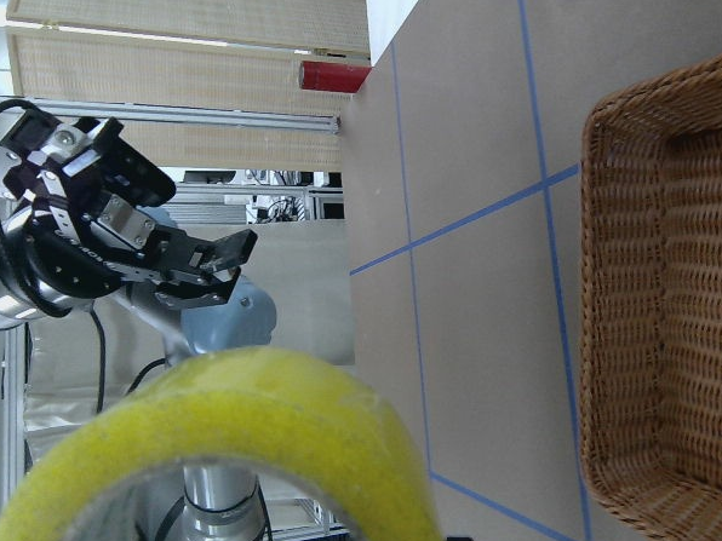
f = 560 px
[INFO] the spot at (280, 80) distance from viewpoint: 181.4cm
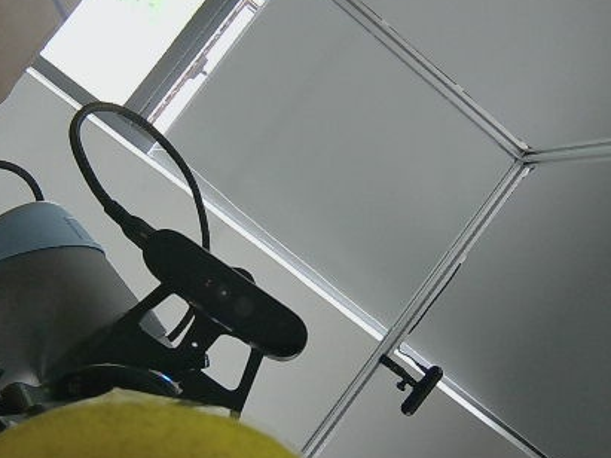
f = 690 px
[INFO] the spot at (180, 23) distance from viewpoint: 288.1cm
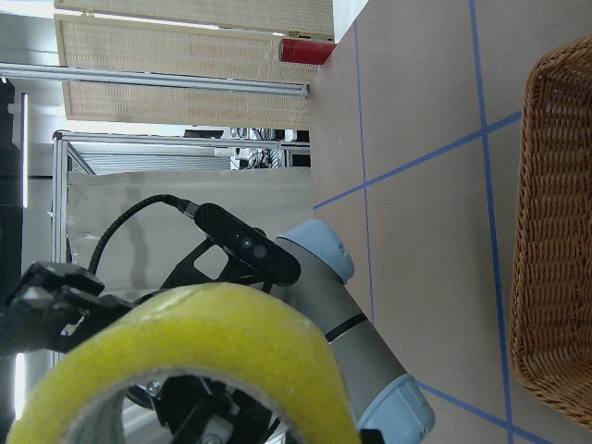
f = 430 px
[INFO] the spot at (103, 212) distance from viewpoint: 177.8cm
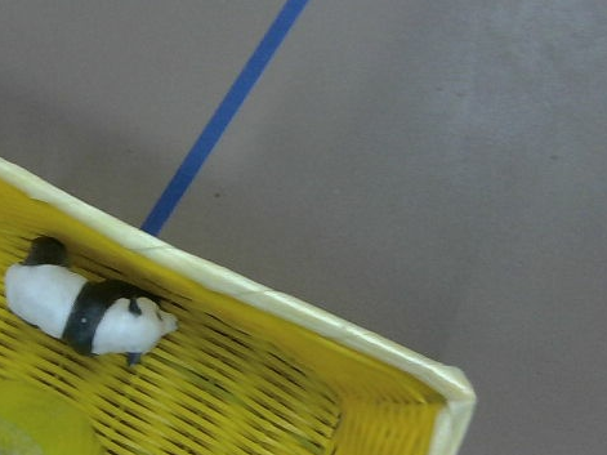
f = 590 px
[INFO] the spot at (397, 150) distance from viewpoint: 31.6cm
